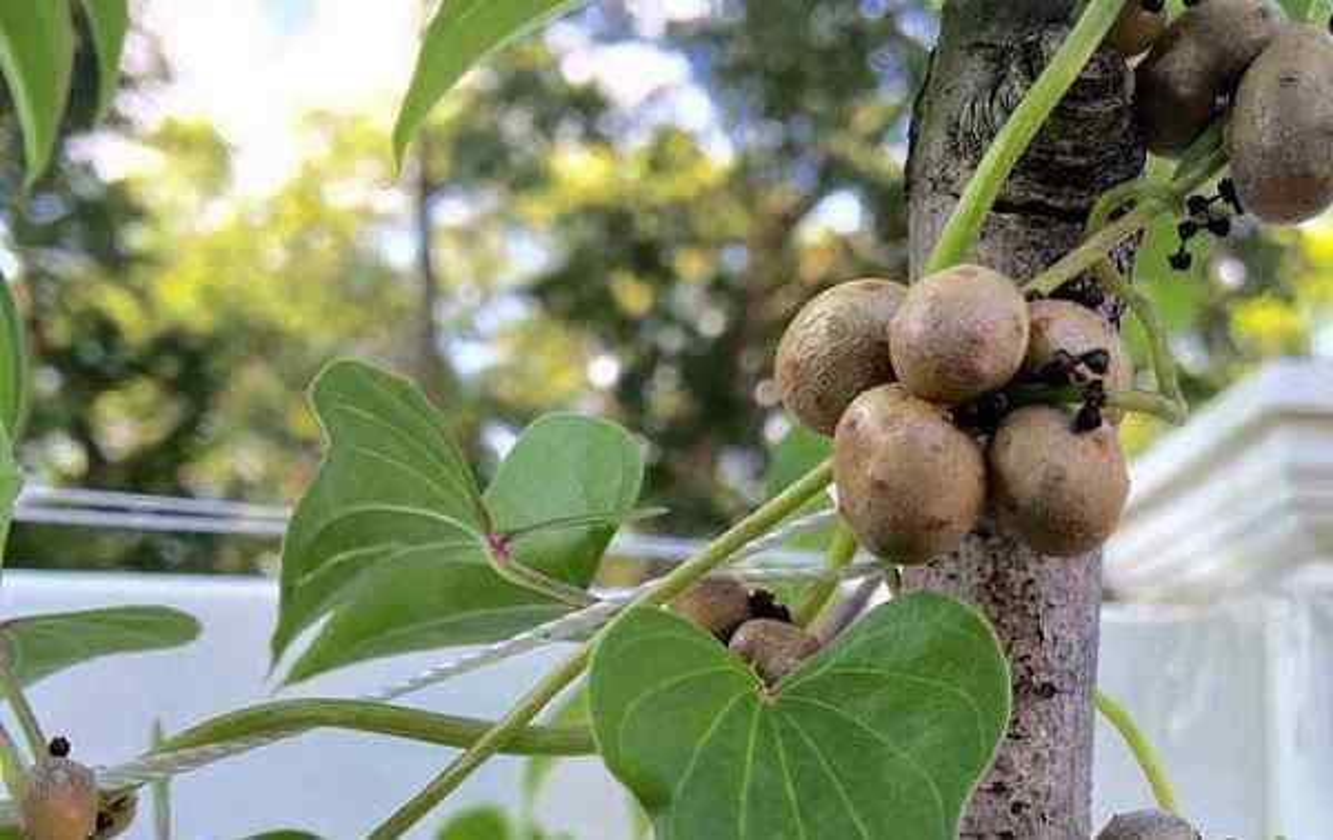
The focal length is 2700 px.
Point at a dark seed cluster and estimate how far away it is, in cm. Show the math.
Position in the image: (1205, 221)
Endpoints: (1171, 267), (1234, 183)
Span in pixels = √((1234 - 1171)² + (267 - 183)²) = 105 px
Real span ≈ 1.6 cm
Depth = focal length · real span / span in pixels = 2700 · 1.6 / 105 = 41.1 cm
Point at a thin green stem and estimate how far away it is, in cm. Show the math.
Position in the image: (378, 723)
Endpoints: (165, 741), (592, 736)
Span in pixels = √((592 - 165)² + (741 - 736)²) = 427 px
Real span ≈ 7.1 cm
Depth = focal length · real span / span in pixels = 2700 · 7.1 / 427 = 44.9 cm
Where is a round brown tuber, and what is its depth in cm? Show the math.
Position in the image: (907, 476)
Endpoints: (867, 392), (940, 554)
Span in pixels = √((940 - 867)² + (554 - 392)²) = 178 px
Real span ≈ 2.4 cm
Depth = focal length · real span / span in pixels = 2700 · 2.4 / 178 = 36.4 cm
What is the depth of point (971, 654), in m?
0.39
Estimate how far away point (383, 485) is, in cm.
47.6
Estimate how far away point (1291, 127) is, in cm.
39.1
